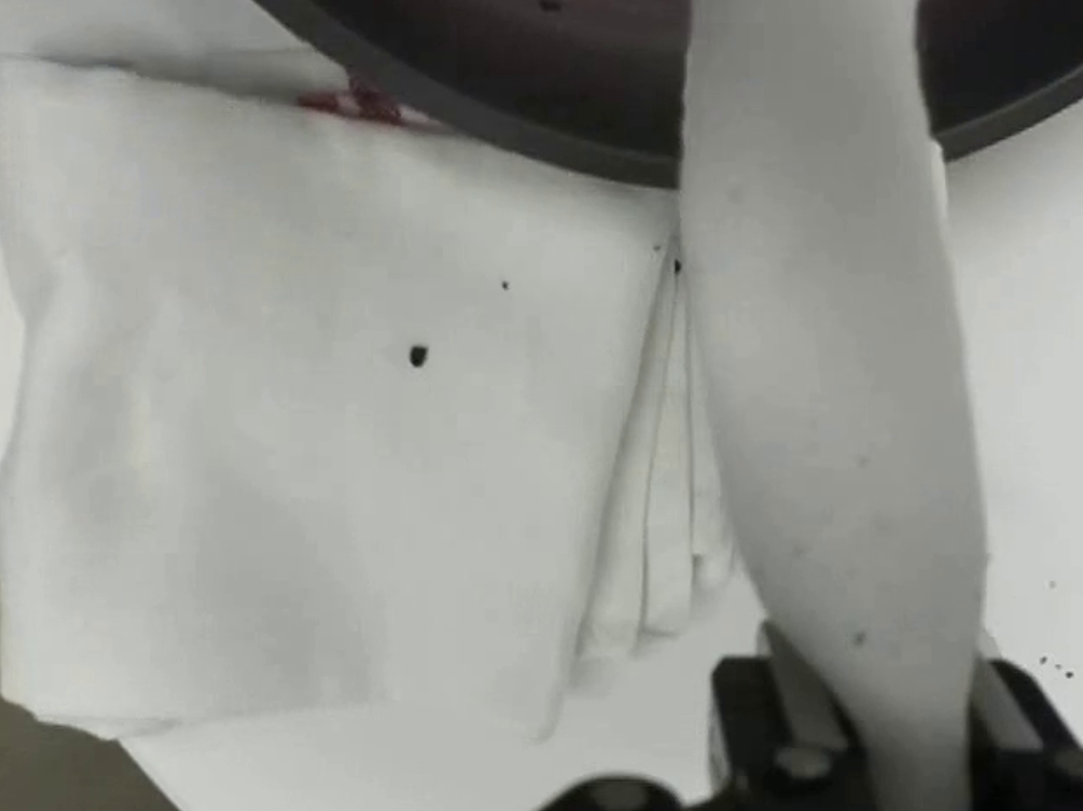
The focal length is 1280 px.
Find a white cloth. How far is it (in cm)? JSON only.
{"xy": [340, 302], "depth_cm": 29.0}
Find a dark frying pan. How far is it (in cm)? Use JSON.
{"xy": [520, 32], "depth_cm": 29.9}
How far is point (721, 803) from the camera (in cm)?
13.0
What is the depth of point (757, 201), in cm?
14.3
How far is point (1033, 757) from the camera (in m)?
0.135
